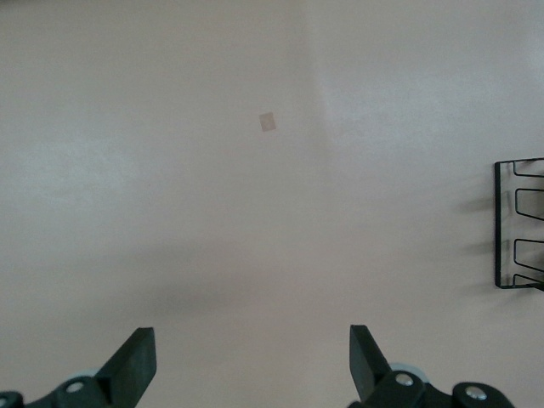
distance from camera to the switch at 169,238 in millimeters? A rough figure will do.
I don't see the switch anywhere in the frame.
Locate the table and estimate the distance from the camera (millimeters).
252,352, 604 mm
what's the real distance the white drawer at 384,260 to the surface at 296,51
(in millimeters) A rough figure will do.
This photo doesn't show any white drawer.
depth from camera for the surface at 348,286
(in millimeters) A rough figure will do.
About 591 mm.
